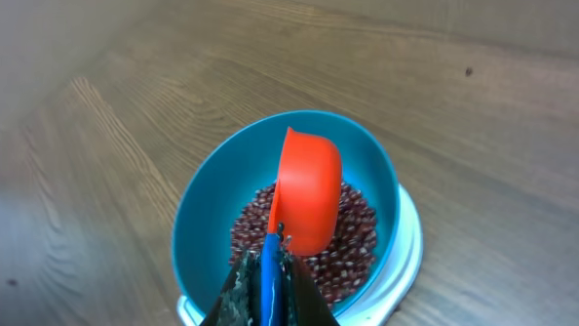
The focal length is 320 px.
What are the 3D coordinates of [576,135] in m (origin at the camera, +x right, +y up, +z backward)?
(0.247, 0.024, -0.277)

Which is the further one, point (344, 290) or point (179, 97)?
point (179, 97)

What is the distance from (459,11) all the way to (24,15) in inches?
33.47

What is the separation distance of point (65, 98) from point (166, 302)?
2.082 feet

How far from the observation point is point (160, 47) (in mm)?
685

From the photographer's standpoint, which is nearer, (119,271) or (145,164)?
(119,271)

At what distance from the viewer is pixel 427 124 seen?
1.102 ft

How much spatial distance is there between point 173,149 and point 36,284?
0.826 ft

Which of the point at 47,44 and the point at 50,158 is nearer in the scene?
the point at 50,158

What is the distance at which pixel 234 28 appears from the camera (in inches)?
23.94

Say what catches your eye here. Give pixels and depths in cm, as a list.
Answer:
- scoop [310, 194]: 13.7 cm

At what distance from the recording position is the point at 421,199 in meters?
0.293

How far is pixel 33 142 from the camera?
65.1 cm

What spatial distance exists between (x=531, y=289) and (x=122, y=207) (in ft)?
1.491

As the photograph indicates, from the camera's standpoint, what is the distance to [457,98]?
340 millimetres

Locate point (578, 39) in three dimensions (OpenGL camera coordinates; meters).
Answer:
(0.272, 0.117, -0.303)

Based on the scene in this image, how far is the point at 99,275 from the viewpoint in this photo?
1.246 ft

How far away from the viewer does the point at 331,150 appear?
0.153 meters
